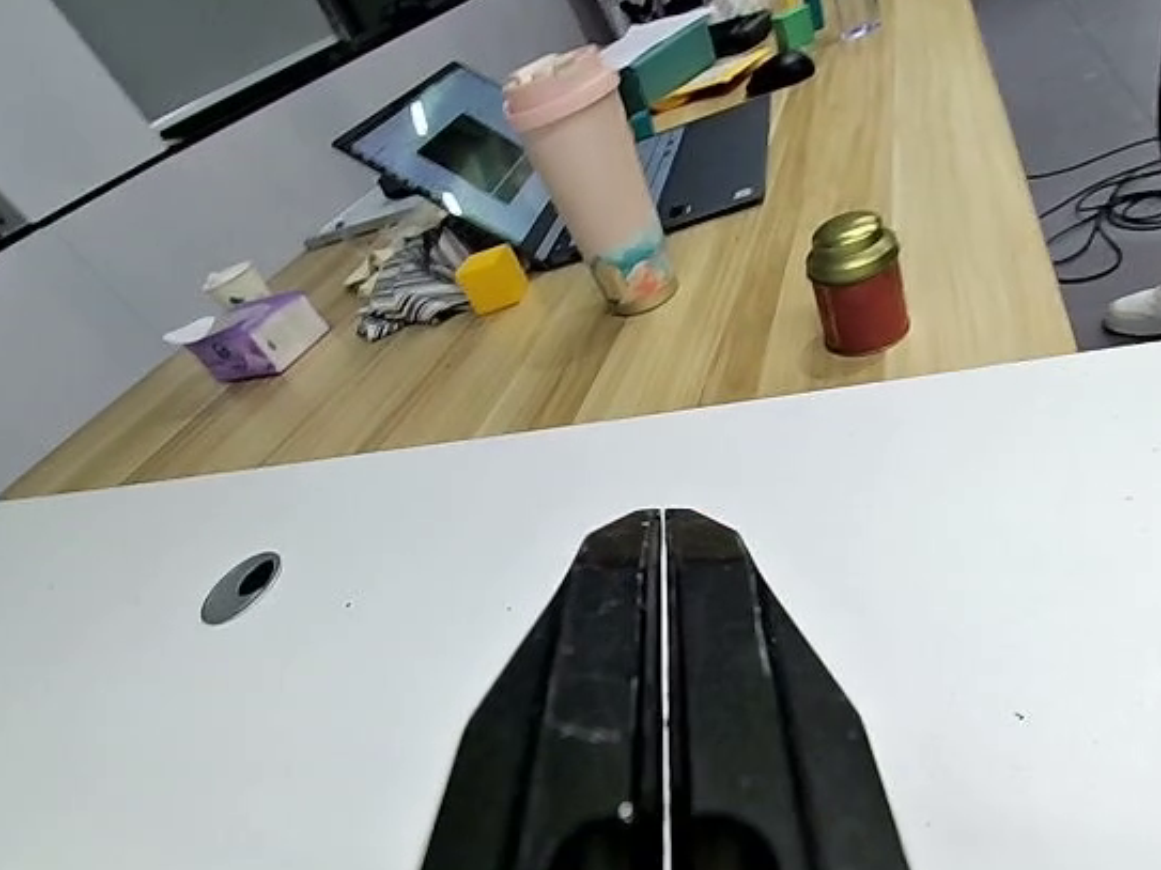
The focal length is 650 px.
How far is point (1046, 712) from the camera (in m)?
0.221
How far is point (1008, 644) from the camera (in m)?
0.242
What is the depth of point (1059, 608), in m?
0.244
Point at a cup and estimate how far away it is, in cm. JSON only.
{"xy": [565, 112], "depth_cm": 45.8}
